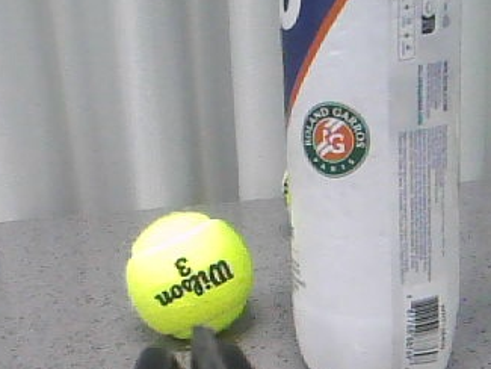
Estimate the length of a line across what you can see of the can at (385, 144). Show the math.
Actual span: about 6.8 cm
Endpoints: (287, 144), (458, 144)
Span in pixels = 458 - 287 = 171 px
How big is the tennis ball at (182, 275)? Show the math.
Actual span: about 6.6 cm
Endpoints: (126, 275), (253, 275)
Span in pixels = 253 - 126 = 127 px
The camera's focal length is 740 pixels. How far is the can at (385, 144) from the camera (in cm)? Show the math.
Depth = focal length * actual span / span in pixels = 740 * 6.8 / 171 = 29.4 cm
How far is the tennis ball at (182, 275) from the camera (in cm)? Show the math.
Depth = focal length * actual span / span in pixels = 740 * 6.6 / 127 = 38.5 cm
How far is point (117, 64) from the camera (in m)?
0.642
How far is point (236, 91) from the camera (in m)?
0.650
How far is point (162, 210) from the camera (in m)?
0.668
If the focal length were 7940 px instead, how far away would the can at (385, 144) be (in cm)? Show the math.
Depth = focal length * actual span / span in pixels = 7940 * 6.8 / 171 = 315.7 cm
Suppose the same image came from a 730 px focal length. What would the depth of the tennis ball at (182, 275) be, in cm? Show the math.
Depth = focal length * actual span / span in pixels = 730 * 6.6 / 127 = 37.9 cm
